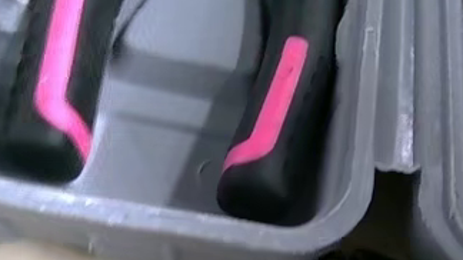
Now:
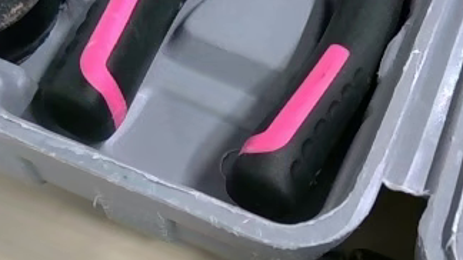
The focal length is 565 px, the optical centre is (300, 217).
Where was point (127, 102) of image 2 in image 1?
[91, 134]
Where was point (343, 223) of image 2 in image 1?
[352, 214]
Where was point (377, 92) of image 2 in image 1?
[341, 76]
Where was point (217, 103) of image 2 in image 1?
[175, 115]
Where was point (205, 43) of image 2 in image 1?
[149, 57]
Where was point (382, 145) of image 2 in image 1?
[364, 131]
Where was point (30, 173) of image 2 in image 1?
[7, 230]
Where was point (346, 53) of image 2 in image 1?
[305, 43]
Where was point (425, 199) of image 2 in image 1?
[416, 174]
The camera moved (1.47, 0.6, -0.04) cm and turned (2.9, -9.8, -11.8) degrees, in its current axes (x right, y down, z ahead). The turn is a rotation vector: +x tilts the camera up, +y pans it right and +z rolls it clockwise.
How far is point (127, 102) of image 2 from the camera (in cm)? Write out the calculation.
Match in image 1: (91, 134)
Lens distortion: small
Corrected for the turn = (91, 134) rotated by (-2.9, 9.8, 11.8) degrees = (213, 137)
Disparity in x = 213 - 127 = 86 px
Pixels from centre = 213 - 300 = -87 px
Depth = (focal length * move right - pixels from centre * move ahead) / disparity = (565 * 1.47 - (-87) * (-0.04)) / 86 = (830.55 - 3.48) / 86 = 827.07 / 86 = 9.6 cm
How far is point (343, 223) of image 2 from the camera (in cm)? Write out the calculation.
Match in image 1: (352, 214)
Lens distortion: small
Corrected for the turn = (352, 214) rotated by (-2.9, 9.8, 11.8) degrees = (448, 264)
Disparity in x = 448 - 343 = 105 px
Pixels from centre = 448 - 300 = 148 px
Depth = (focal length * move right - pixels from centre * move ahead) / disparity = (565 * 1.47 - 148 * (-0.04)) / 105 = (830.55 - (-5.92)) / 105 = 836.47 / 105 = 8.0 cm
